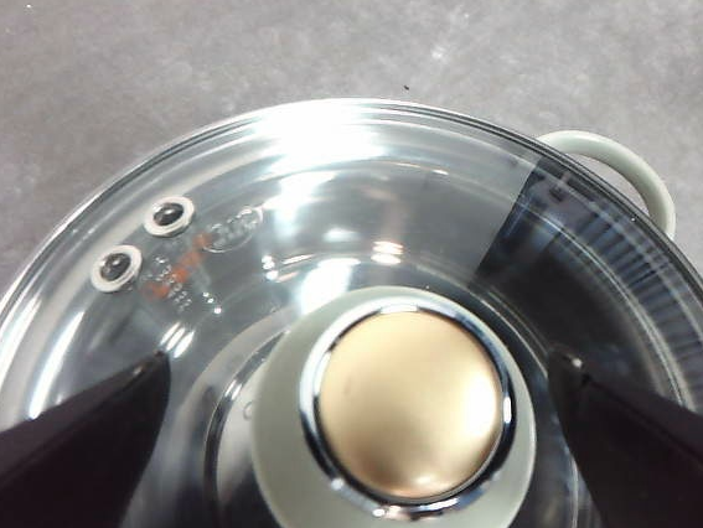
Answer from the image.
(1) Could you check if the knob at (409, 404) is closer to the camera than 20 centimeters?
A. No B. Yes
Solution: B.
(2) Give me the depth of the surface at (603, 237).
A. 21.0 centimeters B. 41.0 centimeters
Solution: A.
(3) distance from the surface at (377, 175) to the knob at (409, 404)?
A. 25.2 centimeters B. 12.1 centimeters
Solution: B.
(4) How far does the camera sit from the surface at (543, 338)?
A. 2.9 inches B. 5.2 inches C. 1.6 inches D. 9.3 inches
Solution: D.
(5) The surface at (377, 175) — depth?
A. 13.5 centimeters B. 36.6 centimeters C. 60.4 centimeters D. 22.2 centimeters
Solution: D.
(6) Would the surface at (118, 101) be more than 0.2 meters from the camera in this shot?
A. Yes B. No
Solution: A.
